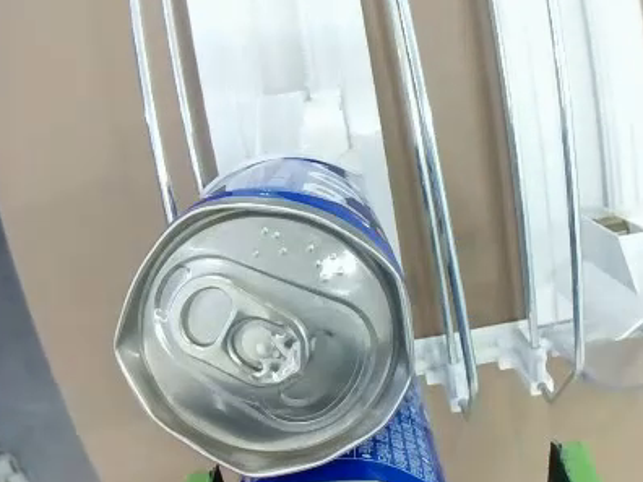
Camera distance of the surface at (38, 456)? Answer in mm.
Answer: About 1294 mm
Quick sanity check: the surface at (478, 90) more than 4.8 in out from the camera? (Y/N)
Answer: Y
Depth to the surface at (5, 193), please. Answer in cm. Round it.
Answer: About 24 cm
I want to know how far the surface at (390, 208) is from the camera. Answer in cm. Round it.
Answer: About 23 cm
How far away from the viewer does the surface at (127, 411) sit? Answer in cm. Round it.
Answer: About 26 cm
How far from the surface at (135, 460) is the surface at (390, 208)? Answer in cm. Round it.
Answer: About 17 cm
